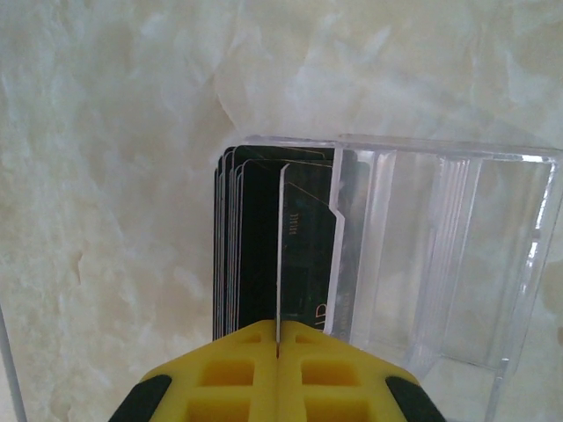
Prompt: how far away is point x=537, y=29 from the camera in this shot
Use a full sentence.
Response: From the viewpoint of this photo, point x=537, y=29 is 136 mm away.

Prompt: dist point x=430, y=107 to point x=548, y=74? Use a full sentence.
Response: From point x=430, y=107 to point x=548, y=74 it is 44 mm.

Prompt: i need the depth for point x=430, y=107
Use a full sentence.
Response: Point x=430, y=107 has a depth from the camera of 155 mm.

Prompt: Point x=395, y=162 — depth? Use a full sentence.
Response: Point x=395, y=162 lies at roughly 165 mm from the camera.

